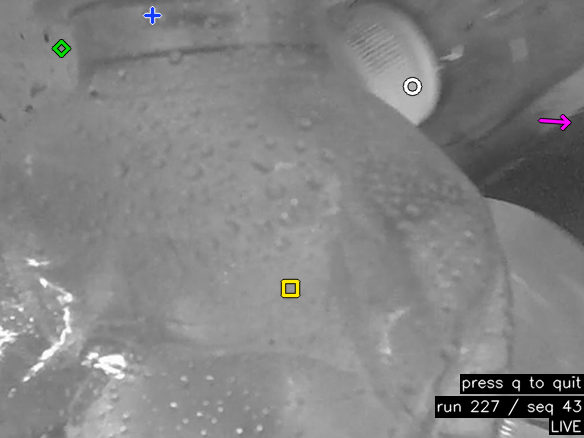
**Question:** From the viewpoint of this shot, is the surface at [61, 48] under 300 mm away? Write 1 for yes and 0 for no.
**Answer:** 1

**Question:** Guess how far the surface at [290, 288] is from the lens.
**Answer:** 53 mm

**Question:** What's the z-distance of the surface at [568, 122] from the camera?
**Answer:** 161 mm

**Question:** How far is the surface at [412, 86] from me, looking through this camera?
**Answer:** 129 mm

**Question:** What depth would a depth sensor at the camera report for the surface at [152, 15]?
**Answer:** 62 mm

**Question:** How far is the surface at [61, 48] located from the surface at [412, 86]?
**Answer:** 81 mm

